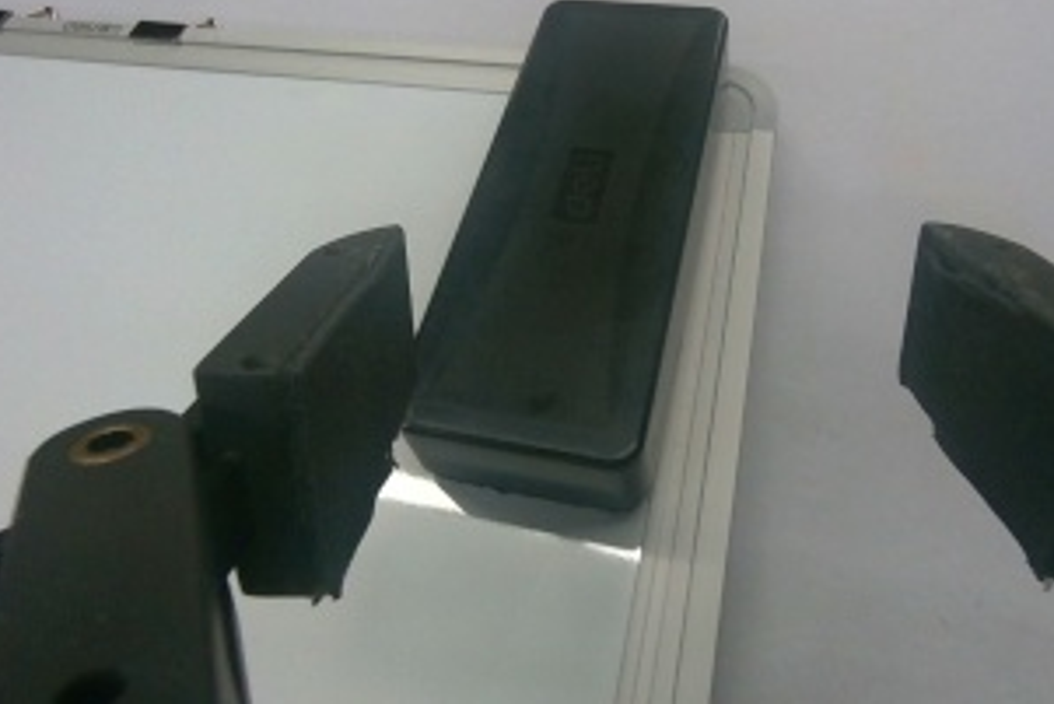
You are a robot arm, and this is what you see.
Q1. open gripper how much for the black board eraser located at 541,344, in m? Roughly is fine.
A1. 0.05 m

Q2. So how far away from us is the black board eraser located at 541,344 in this picture, in m? Roughly is fine.
A2. 0.15 m

